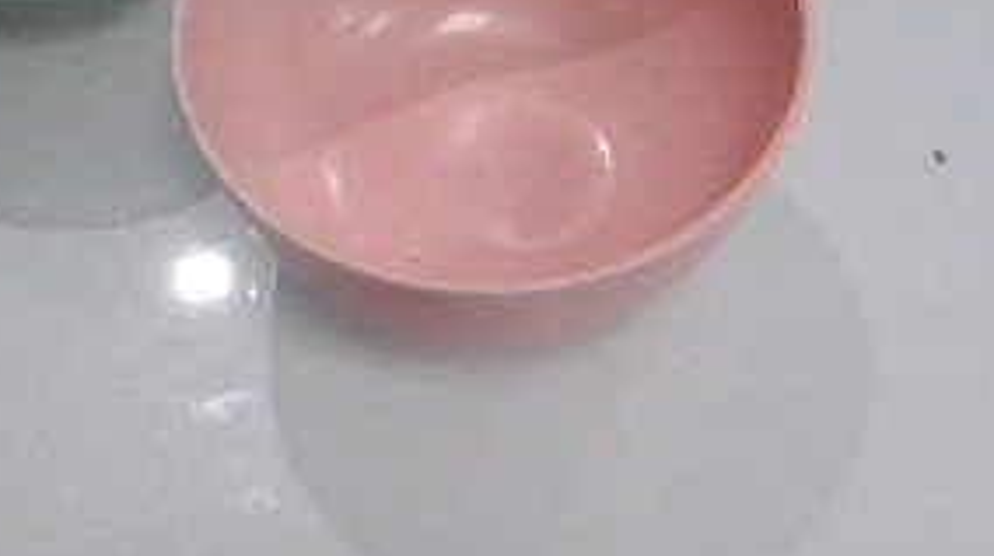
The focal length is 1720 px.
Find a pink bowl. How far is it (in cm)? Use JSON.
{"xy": [491, 33], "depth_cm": 40.5}
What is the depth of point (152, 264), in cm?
40.6
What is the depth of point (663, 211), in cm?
39.5
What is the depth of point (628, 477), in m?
0.378
